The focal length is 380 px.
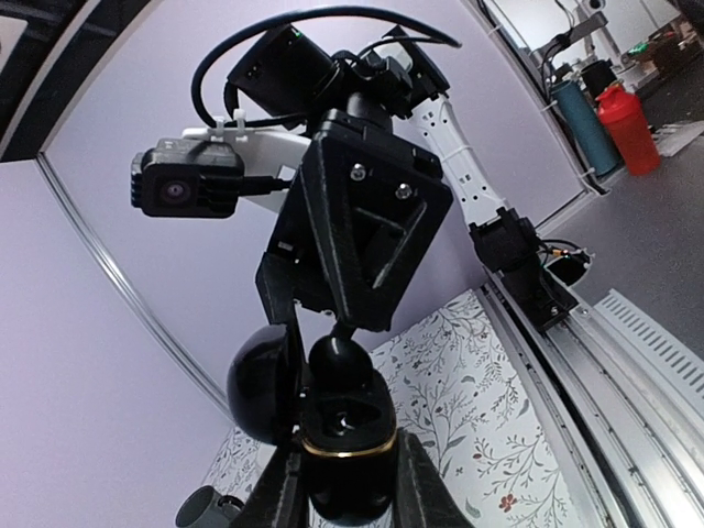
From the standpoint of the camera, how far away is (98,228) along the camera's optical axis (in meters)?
0.831

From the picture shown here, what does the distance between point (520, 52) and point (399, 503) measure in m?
0.767

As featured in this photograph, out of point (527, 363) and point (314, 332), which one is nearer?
point (527, 363)

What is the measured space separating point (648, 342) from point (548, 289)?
0.198m

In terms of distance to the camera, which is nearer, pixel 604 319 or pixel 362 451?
pixel 362 451

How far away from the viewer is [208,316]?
33.92 inches

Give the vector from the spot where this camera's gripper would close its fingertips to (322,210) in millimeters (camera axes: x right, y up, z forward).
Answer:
(-10, 70, 44)

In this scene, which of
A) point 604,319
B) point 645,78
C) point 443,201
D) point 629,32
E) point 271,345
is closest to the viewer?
point 271,345

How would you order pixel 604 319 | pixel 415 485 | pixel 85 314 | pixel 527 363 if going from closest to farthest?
pixel 415 485 < pixel 604 319 < pixel 527 363 < pixel 85 314

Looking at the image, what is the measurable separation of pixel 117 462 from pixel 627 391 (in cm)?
84.1

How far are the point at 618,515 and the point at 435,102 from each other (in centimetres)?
52.5

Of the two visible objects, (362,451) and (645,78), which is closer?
(362,451)

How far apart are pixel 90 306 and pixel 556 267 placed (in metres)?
0.980

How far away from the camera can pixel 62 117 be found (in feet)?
6.797

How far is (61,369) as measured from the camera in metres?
0.591

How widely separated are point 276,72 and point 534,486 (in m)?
0.395

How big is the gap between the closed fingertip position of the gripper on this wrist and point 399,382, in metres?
0.536

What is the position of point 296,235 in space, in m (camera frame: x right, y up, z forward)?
(-0.027, 0.012, 0.196)

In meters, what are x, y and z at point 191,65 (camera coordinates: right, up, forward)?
(-0.337, 0.417, 0.686)

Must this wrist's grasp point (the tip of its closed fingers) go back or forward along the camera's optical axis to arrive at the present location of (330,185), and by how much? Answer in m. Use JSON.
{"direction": "forward", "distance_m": 0.045}

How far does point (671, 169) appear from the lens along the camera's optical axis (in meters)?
0.489

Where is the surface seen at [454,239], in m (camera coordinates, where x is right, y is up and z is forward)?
(0.215, 0.041, 0.740)

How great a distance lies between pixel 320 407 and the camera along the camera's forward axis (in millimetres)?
87

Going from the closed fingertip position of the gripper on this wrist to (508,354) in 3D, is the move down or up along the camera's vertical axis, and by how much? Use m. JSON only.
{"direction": "down", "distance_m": 0.079}

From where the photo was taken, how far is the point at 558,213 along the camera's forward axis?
2.255 ft

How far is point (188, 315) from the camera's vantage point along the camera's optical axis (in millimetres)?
869

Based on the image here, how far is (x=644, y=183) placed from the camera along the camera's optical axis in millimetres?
532
